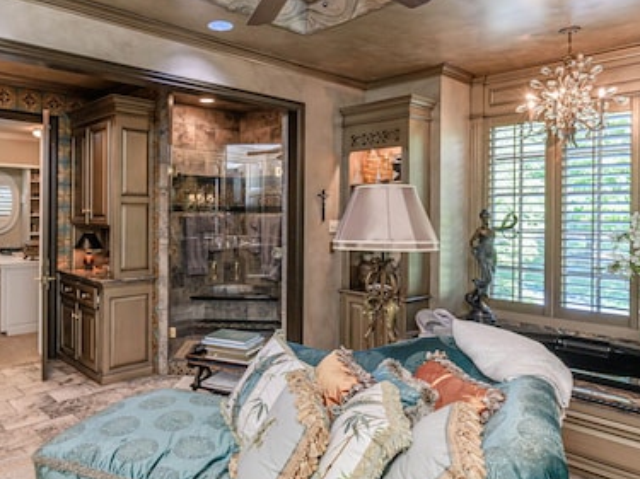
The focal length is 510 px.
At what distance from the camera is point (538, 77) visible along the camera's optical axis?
444 centimetres

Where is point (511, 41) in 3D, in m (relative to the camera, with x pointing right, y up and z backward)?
(1.38, 1.46, -3.87)

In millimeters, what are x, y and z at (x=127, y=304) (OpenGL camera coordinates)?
(-1778, -593, -4508)

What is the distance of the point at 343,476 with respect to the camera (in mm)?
1646

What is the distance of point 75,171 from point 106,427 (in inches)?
138

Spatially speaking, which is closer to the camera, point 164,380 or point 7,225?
point 164,380

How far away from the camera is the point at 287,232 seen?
4648 mm

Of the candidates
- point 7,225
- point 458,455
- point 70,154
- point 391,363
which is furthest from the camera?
point 7,225

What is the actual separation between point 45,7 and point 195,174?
2599 mm

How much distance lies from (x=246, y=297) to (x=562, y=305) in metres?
3.05

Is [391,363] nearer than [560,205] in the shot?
Yes

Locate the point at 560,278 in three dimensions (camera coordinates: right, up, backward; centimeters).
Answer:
(191, -31, -430)

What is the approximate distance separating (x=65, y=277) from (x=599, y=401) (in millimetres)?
4530

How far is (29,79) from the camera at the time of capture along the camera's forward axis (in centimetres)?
455

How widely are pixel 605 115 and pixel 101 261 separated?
463 centimetres

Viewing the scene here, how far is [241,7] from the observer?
10.8 feet

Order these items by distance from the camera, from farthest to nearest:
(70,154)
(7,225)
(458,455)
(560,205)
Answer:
(7,225) > (70,154) > (560,205) > (458,455)

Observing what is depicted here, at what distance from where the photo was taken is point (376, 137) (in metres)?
4.62

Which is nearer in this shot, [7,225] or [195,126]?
[195,126]

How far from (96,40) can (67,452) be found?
2.50 meters

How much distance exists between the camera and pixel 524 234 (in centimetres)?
449

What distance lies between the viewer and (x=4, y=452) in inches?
119

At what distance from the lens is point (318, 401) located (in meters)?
1.95
